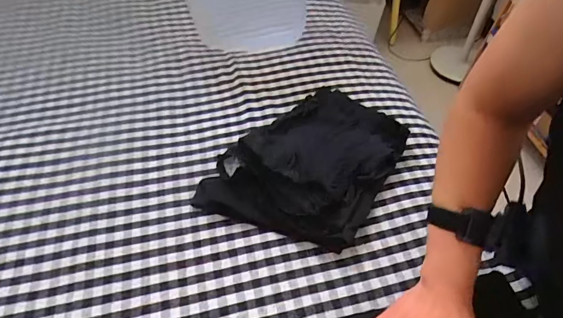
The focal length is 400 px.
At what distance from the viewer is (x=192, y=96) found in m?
0.761

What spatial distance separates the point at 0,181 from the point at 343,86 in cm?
57.6

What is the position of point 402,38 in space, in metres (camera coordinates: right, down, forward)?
(0.697, -0.691, 2.281)

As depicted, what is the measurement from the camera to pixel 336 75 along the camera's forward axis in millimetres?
789

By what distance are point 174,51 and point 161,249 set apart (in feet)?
1.554

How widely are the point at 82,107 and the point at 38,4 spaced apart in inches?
16.02

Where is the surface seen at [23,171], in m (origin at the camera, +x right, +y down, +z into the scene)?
(-0.390, 0.019, 0.630)

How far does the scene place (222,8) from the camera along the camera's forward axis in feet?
2.824

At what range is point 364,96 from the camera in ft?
2.432

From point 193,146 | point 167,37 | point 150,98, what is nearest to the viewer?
point 193,146

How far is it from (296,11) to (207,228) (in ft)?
1.969

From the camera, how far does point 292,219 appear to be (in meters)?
0.549

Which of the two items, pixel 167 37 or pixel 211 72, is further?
pixel 167 37

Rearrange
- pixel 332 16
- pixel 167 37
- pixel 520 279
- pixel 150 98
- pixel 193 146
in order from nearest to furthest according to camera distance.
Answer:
1. pixel 520 279
2. pixel 193 146
3. pixel 150 98
4. pixel 167 37
5. pixel 332 16

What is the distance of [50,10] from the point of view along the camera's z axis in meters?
0.953

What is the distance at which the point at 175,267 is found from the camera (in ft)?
1.704

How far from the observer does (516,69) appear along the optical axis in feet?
1.128

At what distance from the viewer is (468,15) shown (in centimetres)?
234.2

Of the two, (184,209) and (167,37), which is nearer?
(184,209)

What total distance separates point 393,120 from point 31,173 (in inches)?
22.91

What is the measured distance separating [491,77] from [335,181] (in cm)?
26.5

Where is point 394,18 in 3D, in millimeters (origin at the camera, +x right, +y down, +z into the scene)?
(643, -798, 2261)

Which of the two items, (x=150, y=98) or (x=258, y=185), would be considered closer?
(x=258, y=185)
